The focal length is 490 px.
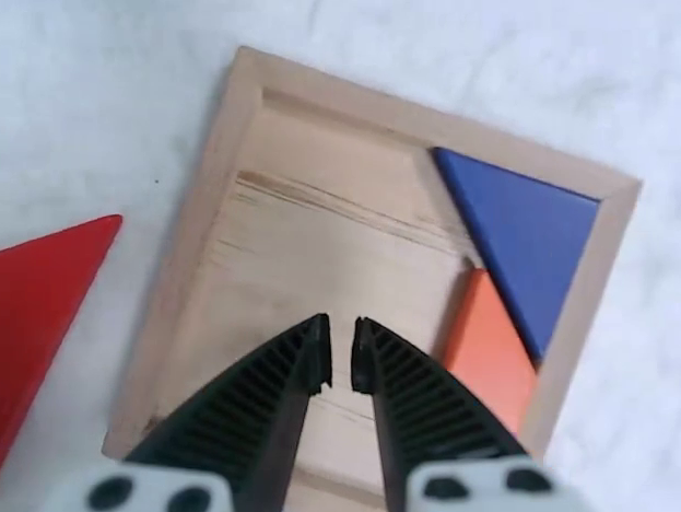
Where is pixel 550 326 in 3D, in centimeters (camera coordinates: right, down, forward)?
(6.0, 2.0, 14.0)

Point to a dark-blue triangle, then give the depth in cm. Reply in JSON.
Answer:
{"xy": [527, 241], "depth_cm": 13.8}

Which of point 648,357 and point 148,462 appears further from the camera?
point 648,357

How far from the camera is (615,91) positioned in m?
0.141

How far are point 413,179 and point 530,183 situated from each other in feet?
0.107

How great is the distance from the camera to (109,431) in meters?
0.141

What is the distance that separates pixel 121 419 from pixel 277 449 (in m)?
0.070

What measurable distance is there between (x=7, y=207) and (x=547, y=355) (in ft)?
0.524

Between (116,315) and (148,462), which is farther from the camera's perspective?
(116,315)

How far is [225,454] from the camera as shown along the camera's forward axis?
82 millimetres

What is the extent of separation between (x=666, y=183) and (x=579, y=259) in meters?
0.035

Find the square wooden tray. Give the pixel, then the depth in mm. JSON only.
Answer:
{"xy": [227, 181], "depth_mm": 139}

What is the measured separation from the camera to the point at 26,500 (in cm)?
14.9

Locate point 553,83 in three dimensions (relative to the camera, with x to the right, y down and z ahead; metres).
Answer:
(0.061, -0.050, 0.141)

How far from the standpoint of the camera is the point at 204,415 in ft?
0.302

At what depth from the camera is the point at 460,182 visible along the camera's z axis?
0.138 metres

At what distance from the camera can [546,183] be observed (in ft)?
0.453

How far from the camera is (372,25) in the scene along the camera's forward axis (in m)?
0.141
